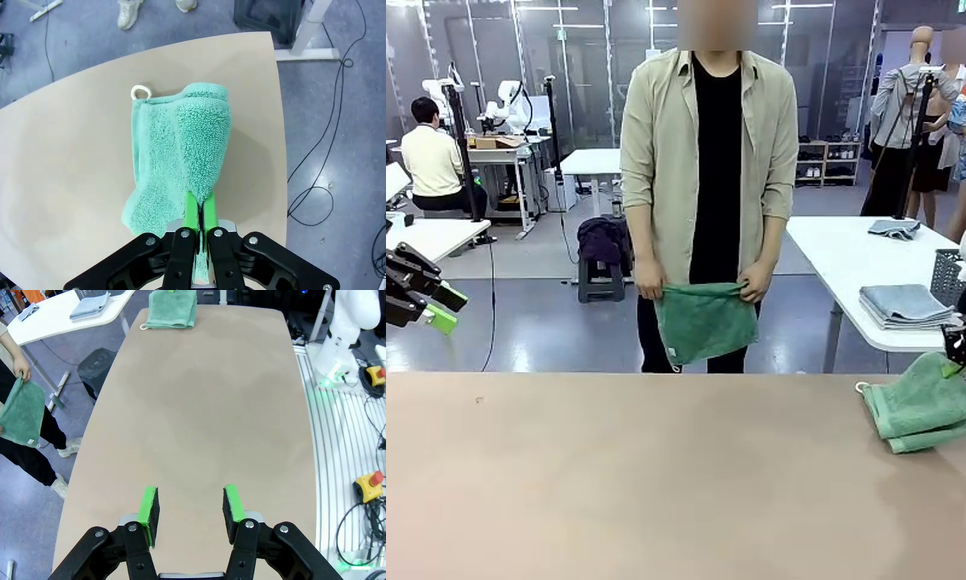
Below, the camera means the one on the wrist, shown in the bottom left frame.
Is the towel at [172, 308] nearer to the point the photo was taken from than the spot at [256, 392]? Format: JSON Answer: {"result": false}
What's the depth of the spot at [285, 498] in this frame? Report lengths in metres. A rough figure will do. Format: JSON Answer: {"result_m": 0.43}
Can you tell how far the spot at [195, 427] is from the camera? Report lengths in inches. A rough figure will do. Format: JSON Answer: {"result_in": 21}
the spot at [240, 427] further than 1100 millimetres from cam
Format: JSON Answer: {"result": false}
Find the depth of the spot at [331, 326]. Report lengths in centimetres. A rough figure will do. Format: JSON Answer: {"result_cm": 58}
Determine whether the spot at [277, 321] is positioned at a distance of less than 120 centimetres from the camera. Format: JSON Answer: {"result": true}
